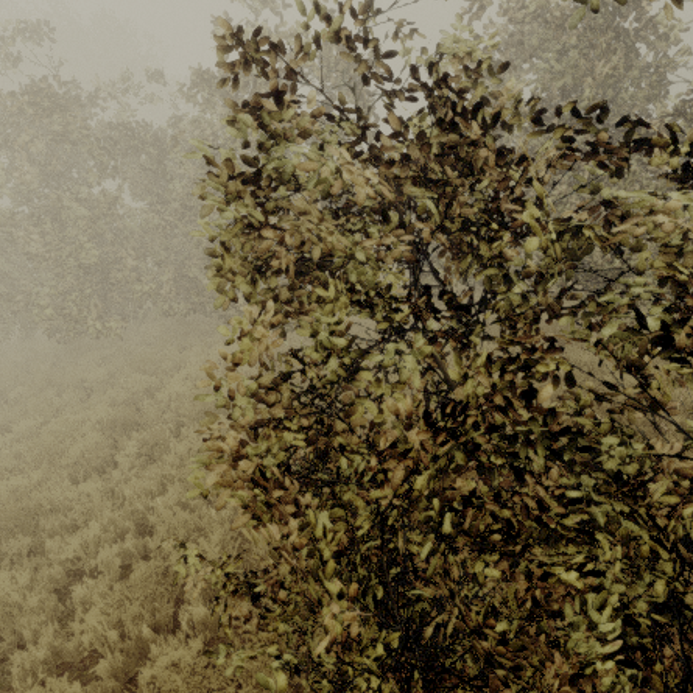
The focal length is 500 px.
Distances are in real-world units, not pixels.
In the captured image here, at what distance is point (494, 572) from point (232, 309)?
1070 centimetres

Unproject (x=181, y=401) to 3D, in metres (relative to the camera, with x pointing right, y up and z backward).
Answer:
(-2.92, -0.90, -8.97)

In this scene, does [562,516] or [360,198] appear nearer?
[360,198]

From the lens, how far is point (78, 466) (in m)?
7.80

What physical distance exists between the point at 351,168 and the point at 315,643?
1.68m

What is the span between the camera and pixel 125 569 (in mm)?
6020

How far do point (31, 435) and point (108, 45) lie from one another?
27813 millimetres

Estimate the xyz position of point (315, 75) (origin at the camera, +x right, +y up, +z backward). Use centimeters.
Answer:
(-55, 472, -816)

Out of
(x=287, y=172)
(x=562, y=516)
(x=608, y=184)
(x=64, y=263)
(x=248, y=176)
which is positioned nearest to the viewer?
(x=287, y=172)

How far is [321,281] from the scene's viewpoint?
2.73 meters

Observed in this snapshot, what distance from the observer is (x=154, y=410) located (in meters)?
9.01

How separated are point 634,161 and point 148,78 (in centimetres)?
1037

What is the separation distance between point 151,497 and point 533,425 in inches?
262

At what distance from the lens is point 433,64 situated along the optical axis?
2.12 metres

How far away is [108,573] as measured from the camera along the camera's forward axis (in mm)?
5861

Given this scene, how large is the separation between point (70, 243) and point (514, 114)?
1137 centimetres

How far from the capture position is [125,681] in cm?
474

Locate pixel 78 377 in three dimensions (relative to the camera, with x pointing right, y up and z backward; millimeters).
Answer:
(-6034, -626, -11385)

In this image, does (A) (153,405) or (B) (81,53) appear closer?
(A) (153,405)

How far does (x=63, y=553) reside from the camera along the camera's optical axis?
19.1ft

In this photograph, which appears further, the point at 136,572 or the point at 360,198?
the point at 136,572

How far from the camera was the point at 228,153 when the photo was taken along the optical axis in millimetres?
1965

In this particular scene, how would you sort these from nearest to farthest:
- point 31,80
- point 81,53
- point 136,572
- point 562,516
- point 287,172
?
1. point 287,172
2. point 562,516
3. point 136,572
4. point 31,80
5. point 81,53
